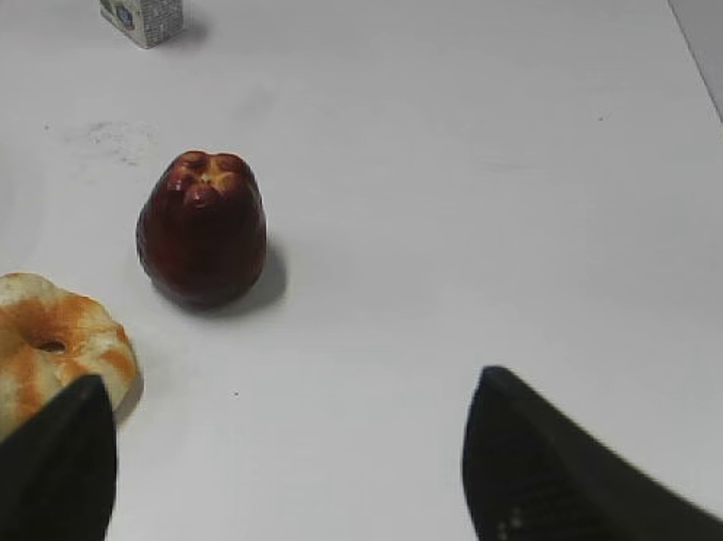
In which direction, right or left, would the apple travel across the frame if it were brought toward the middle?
right
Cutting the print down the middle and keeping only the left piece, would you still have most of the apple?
yes
